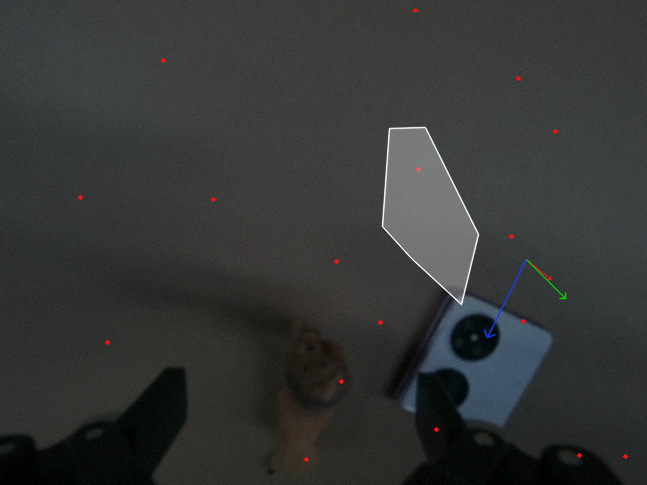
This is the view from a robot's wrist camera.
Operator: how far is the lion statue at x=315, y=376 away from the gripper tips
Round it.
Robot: 3 centimetres.
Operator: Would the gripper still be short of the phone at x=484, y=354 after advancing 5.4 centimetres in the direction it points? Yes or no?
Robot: Yes.
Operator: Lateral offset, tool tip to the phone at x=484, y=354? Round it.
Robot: Right 11 centimetres.
